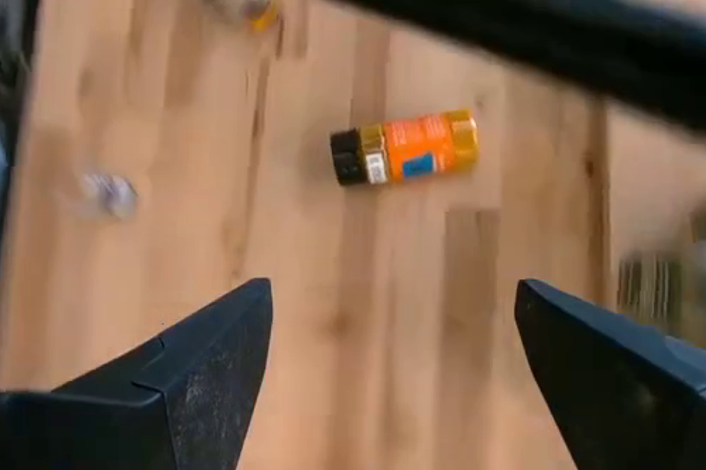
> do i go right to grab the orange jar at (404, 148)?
yes
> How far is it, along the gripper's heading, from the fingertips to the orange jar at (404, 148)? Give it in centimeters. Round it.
Close to 25 centimeters.
